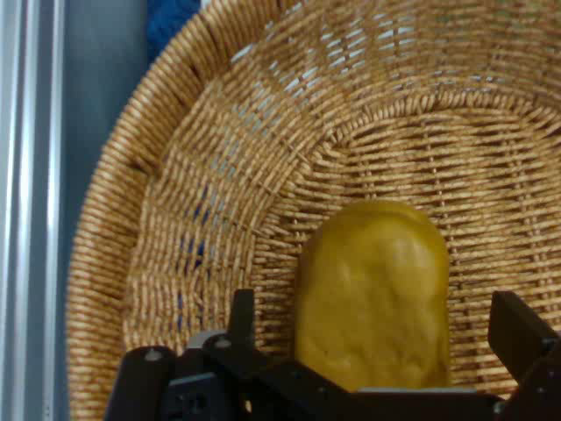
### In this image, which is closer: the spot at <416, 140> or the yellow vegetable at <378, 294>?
the yellow vegetable at <378, 294>

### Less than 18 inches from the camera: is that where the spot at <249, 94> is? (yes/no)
yes

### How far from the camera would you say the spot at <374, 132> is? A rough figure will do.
about 10 inches

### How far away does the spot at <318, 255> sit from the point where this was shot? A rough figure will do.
about 8 inches

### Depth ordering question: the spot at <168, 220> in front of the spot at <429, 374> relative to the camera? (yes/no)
no

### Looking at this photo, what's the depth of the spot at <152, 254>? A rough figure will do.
about 10 inches

